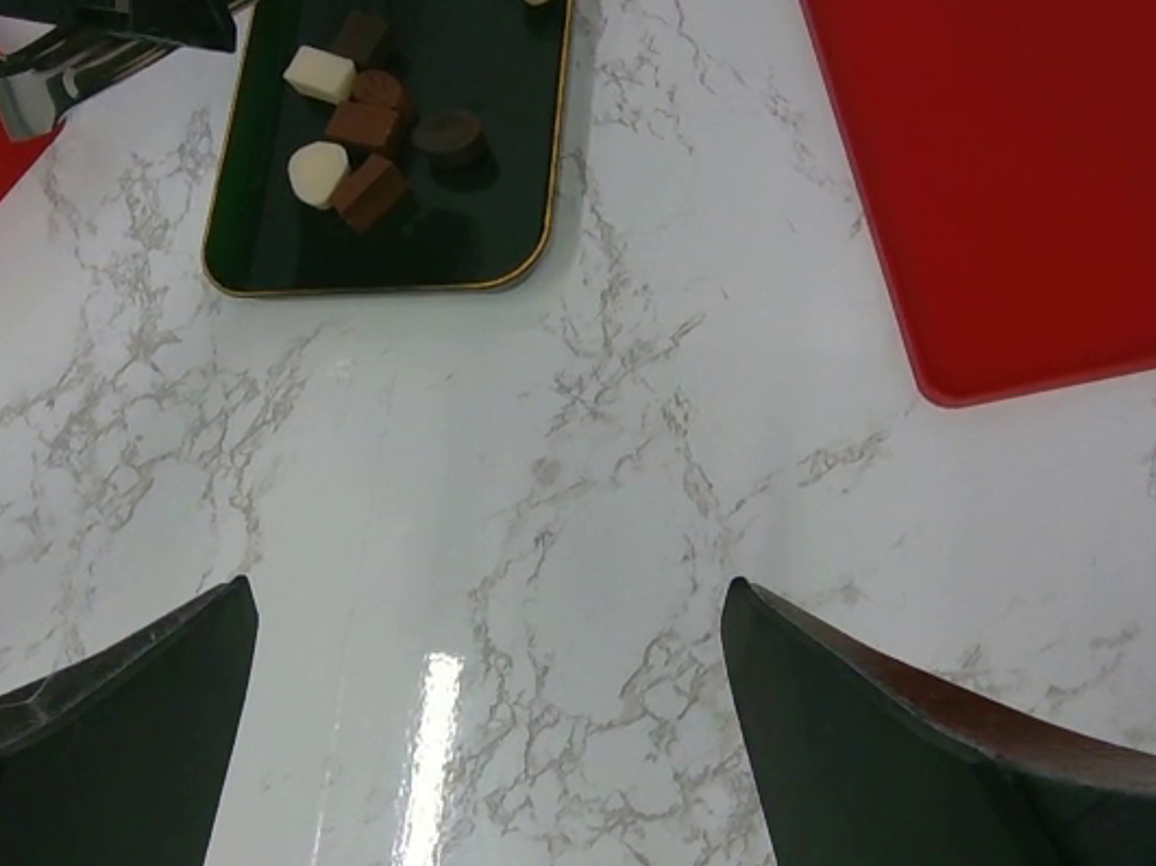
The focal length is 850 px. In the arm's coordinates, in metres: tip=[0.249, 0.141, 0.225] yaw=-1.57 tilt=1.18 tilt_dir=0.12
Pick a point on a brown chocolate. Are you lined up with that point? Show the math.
Brown chocolate: pixel (375, 190)
Spot straight below the gripper: (634, 684)
Offset right in the picture ≈ -0.112 m
Offset up in the picture ≈ 0.238 m
Picture right, in the arm's axes = (cos(yaw), sin(yaw)) = (cos(-1.57), sin(-1.57)) = (0.001, -1.000)
Picture up, in the arm's axes = (-sin(yaw), cos(yaw)) = (1.000, 0.001)
Move = offset right × picture right + offset up × picture up = -0.112 × (0.001, -1.000) + 0.238 × (1.000, 0.001) = (0.238, 0.112) m
Goal = tip + move = (0.249, 0.141) + (0.238, 0.112) = (0.487, 0.253) m
Distance to move = √(0.238² + 0.112²) = 0.263 m
Lined up (within 0.02 m)? 0.263 ≥ 0.02, so no
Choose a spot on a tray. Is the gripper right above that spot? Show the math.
Tray: pixel (482, 51)
Spot straight below the gripper: (634, 684)
Offset right in the picture ≈ -0.062 m
Offset up in the picture ≈ 0.325 m
Picture right, in the arm's axes = (cos(yaw), sin(yaw)) = (cos(-1.57), sin(-1.57)) = (0.001, -1.000)
Picture up, in the arm's axes = (-sin(yaw), cos(yaw)) = (1.000, 0.001)
Move = offset right × picture right + offset up × picture up = -0.062 × (0.001, -1.000) + 0.325 × (1.000, 0.001) = (0.325, 0.062) m
Goal = tip + move = (0.249, 0.141) + (0.325, 0.062) = (0.574, 0.203) m
Distance to move = √(0.325² + 0.062²) = 0.331 m
Lined up (within 0.02 m)? 0.331 ≥ 0.02, so no
